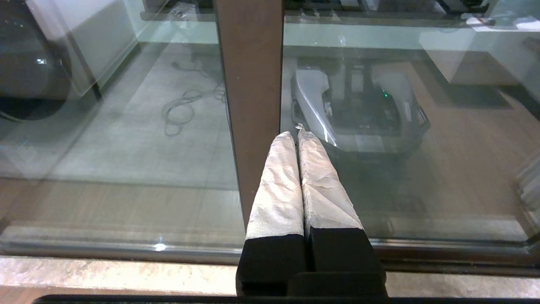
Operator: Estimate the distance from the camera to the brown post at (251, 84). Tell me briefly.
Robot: Around 378 mm.
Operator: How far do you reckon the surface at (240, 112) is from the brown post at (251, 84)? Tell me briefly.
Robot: ~51 mm
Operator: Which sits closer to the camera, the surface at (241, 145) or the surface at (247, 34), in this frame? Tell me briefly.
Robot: The surface at (247, 34).
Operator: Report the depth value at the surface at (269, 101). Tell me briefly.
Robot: About 400 mm from the camera.
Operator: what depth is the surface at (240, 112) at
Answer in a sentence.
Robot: It's 413 mm away.
